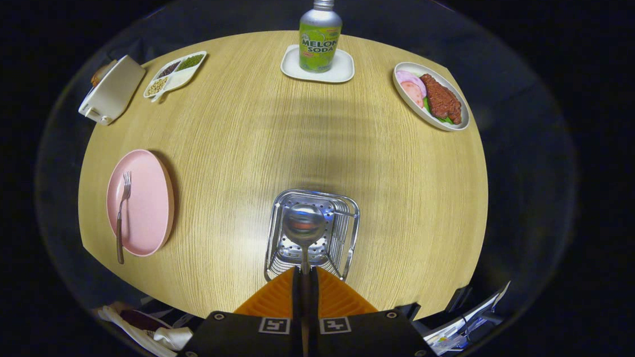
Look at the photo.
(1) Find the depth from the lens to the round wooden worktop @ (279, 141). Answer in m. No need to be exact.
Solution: 0.26 m
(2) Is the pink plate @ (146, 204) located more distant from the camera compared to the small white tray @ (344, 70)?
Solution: no
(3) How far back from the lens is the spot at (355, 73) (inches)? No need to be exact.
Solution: 12 in
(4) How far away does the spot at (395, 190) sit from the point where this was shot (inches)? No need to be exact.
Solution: 10 in
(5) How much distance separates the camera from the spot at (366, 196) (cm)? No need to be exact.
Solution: 26 cm
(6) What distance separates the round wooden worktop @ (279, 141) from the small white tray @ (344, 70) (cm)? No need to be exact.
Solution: 21 cm
